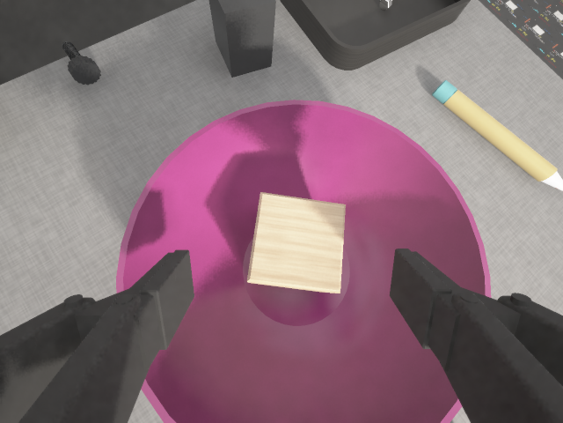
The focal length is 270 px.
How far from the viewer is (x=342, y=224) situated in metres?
0.144

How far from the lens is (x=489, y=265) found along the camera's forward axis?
0.660 feet

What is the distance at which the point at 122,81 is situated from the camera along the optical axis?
0.701 feet

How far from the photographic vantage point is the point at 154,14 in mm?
500

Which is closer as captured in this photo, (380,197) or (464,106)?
(380,197)

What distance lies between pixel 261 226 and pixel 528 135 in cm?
25.5

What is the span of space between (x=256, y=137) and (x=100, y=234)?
0.122 metres

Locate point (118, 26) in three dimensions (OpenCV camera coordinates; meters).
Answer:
(-0.287, -0.324, 0.480)

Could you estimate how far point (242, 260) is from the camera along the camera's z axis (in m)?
0.182

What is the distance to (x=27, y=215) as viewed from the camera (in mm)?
181

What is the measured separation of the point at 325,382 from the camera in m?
0.153

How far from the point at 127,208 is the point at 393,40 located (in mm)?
249

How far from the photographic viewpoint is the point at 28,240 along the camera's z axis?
177mm

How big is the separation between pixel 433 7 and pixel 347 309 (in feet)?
0.958

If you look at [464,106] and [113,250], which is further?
[464,106]

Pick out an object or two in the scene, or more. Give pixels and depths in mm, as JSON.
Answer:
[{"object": "block", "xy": [297, 243], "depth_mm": 139}, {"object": "bolt", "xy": [81, 65], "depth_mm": 195}, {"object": "marker", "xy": [498, 135], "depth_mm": 218}, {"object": "bowl", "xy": [293, 331], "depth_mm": 172}]

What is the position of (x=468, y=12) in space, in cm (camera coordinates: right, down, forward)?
(18.5, -19.6, 26.9)

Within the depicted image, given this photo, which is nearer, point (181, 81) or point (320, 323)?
point (320, 323)
